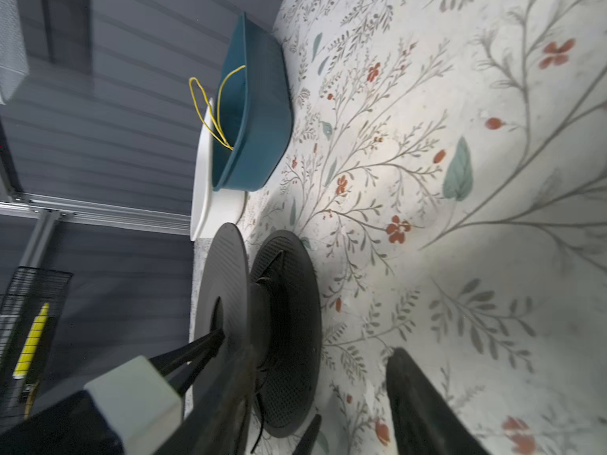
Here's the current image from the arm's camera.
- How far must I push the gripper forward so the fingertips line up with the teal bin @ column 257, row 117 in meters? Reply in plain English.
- The forward distance from the fingertips along the approach axis to the teal bin is 0.254 metres.
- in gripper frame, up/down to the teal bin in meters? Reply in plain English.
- Viewed through the wrist-mounted camera, the teal bin is displaced vertically from the gripper's boresight by 0.039 metres up.
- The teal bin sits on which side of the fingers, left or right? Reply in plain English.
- To bring the tool in line with the teal bin, nudge it left.
